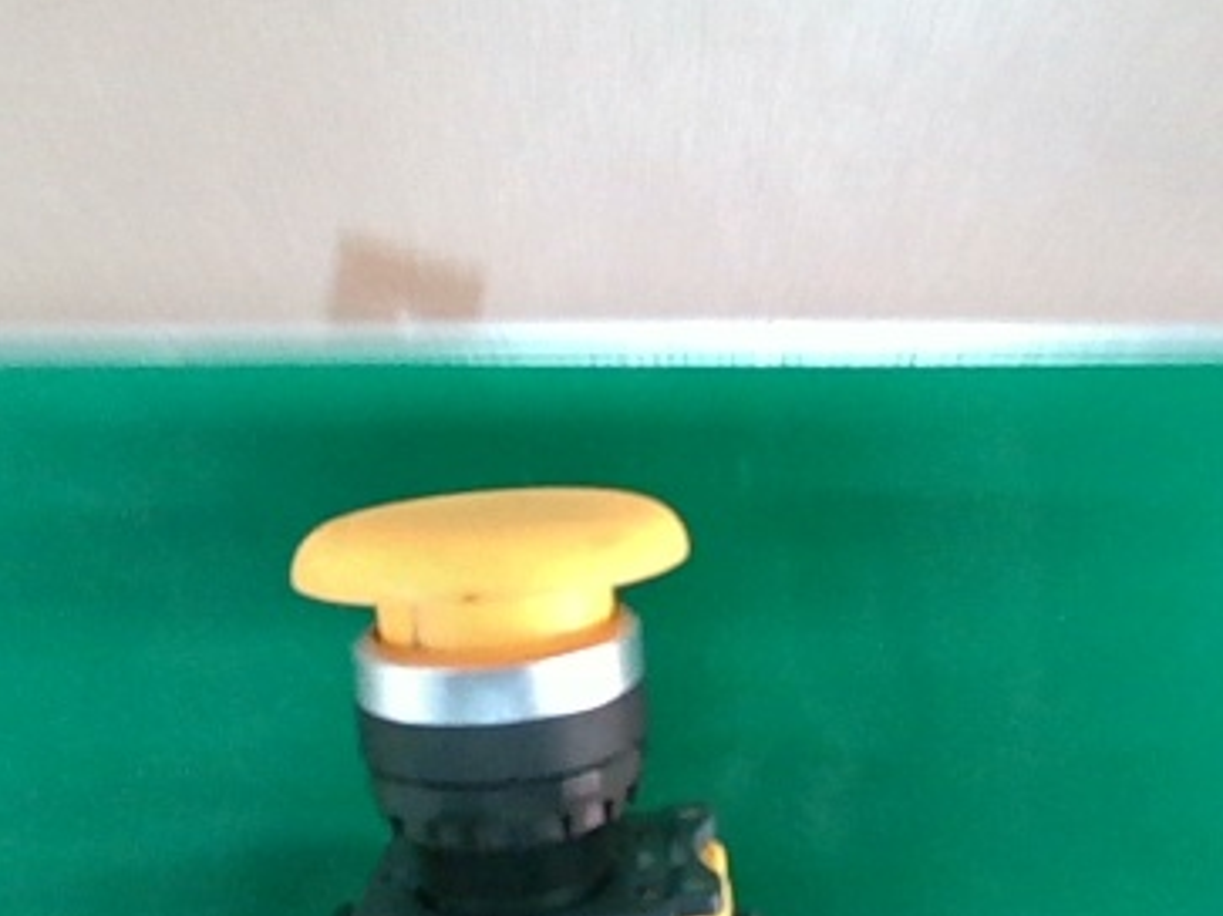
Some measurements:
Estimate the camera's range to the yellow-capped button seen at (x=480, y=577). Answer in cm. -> 13.0 cm.
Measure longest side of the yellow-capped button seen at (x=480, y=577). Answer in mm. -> 37 mm.
